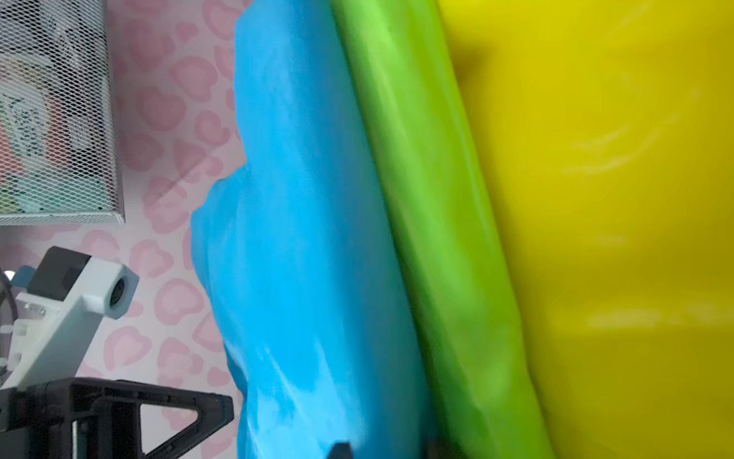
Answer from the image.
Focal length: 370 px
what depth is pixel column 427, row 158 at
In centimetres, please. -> 8.3cm.
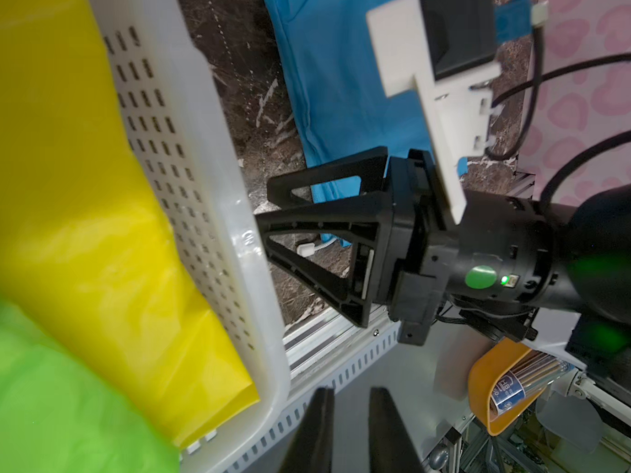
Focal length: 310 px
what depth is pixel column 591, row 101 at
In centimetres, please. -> 45.4cm.
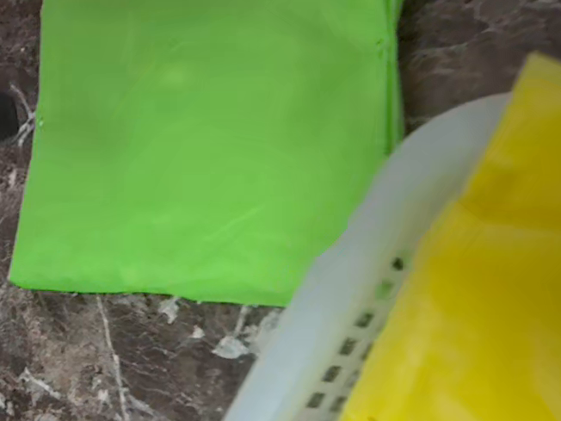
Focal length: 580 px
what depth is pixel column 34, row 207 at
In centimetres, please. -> 37.5cm.
